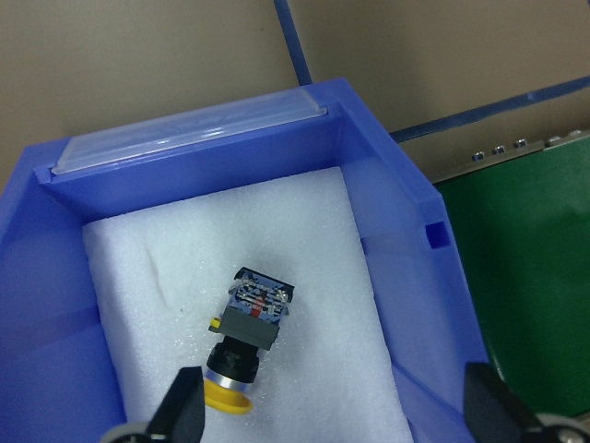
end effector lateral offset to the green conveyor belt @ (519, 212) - right by 11.6 cm
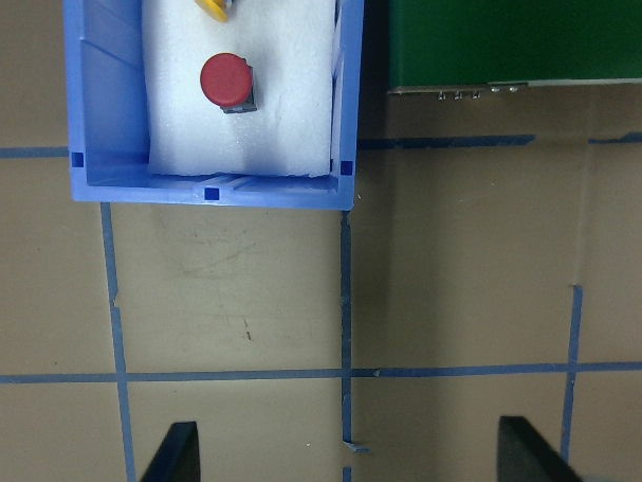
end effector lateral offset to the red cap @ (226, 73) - left by 7.2 cm
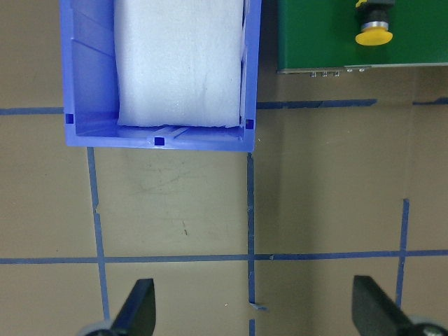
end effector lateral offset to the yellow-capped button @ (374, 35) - right by 15.4 cm
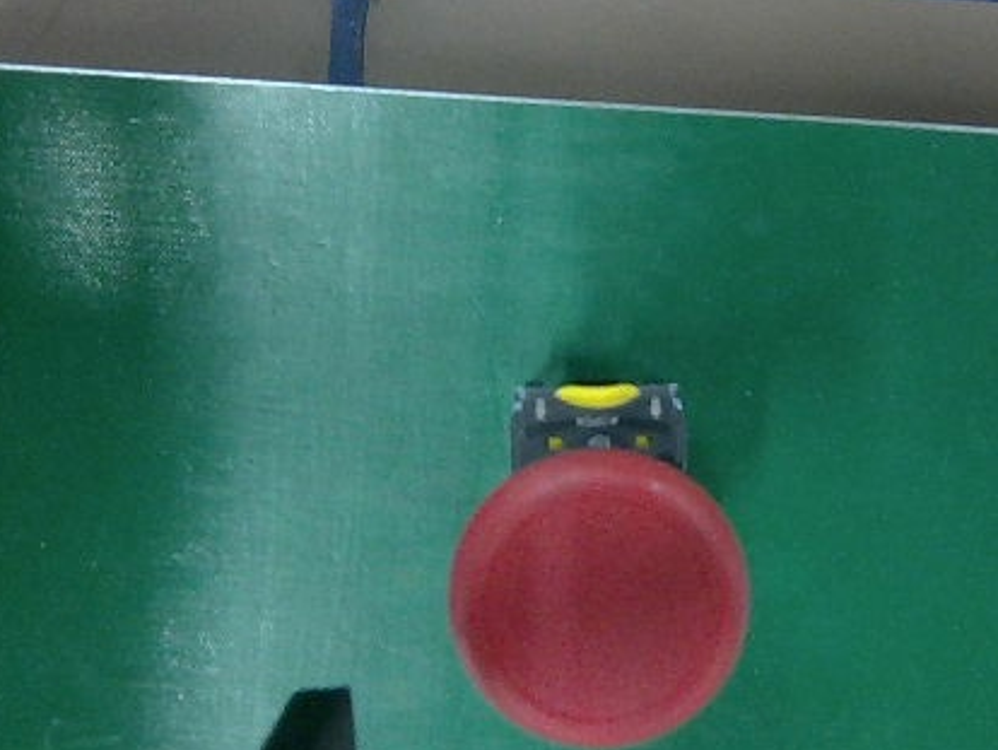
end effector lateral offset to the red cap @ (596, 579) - left by 1.3 cm
